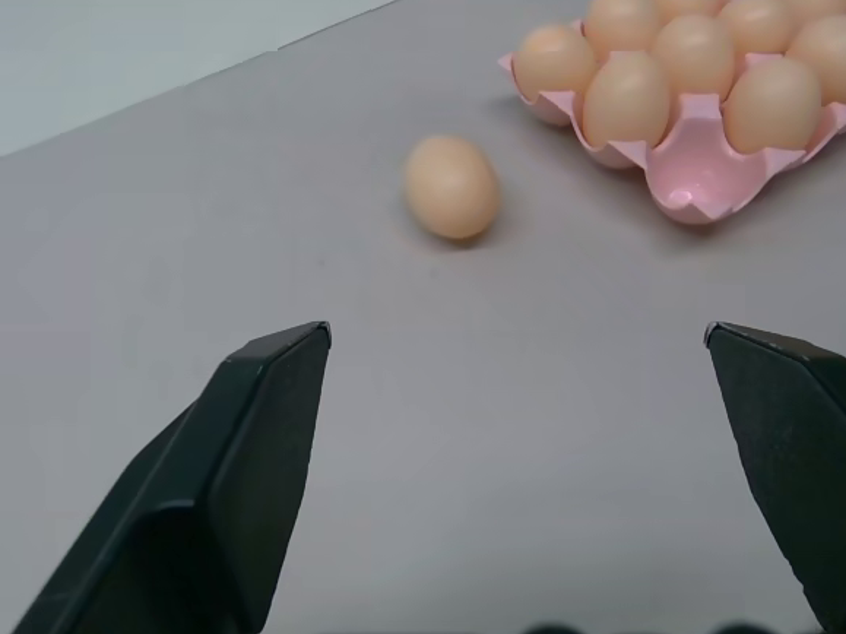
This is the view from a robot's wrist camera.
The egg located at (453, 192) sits 22 centimeters from the camera.
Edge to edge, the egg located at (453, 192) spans 4 centimeters.
